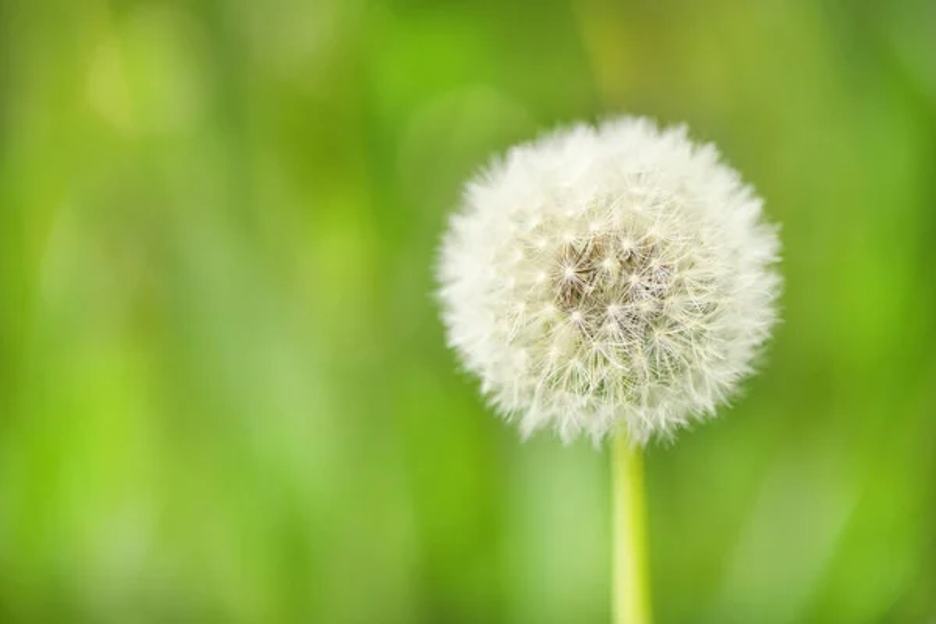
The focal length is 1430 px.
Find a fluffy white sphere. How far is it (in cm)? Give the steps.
Pixel: (607, 280)
Edge pixels: (442, 304), (776, 258)
Apparent span = √((776 - 442)² + (304 - 258)²) = 337 px
True span ≈ 4.4 cm
Depth = focal length · true span / apparent span = 1430 · 4.4 / 337 = 18.7 cm
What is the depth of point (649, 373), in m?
0.182
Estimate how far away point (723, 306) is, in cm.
18.3
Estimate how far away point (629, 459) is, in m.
0.179
